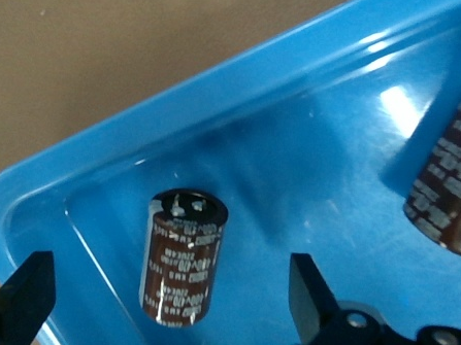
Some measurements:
The end effector points straight at the brown cylindrical capacitor at x=186, y=217 after shifting 6 mm right and 30 mm up.
The sideways correction needed to align the end effector with the blue tray at x=311, y=130 is 53 mm right.
In the wrist camera image, the vertical offset of the blue tray at x=311, y=130 from the gripper's pointing line is 61 mm up.
